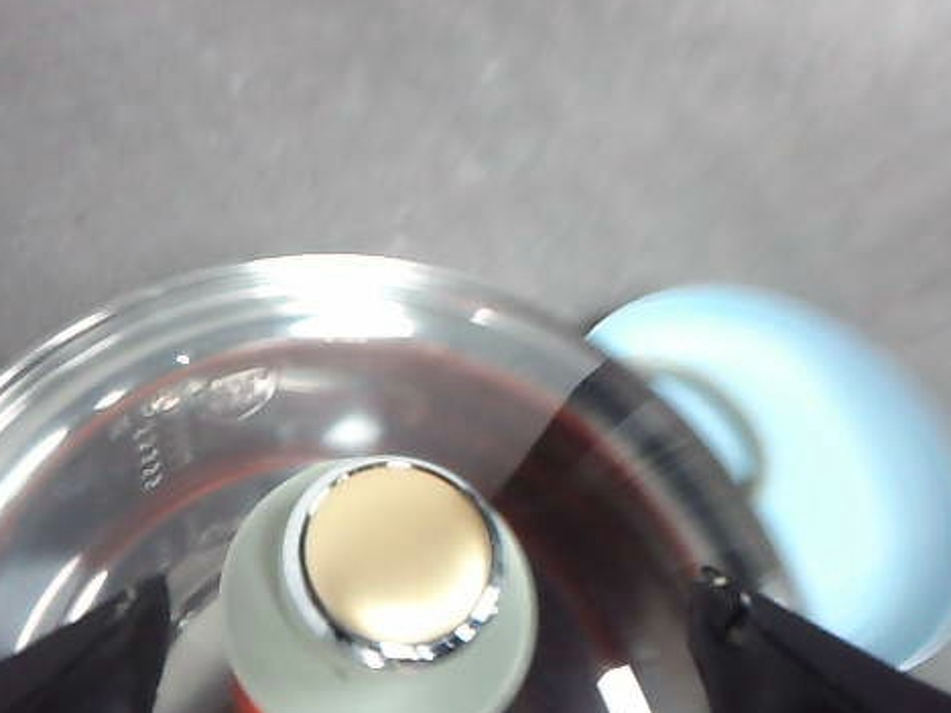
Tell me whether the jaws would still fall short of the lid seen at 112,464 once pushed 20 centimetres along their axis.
no
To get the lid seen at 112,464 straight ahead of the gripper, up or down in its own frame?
down
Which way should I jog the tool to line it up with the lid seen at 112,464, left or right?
left
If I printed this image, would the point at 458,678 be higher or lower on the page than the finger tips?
lower
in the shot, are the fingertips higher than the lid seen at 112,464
no
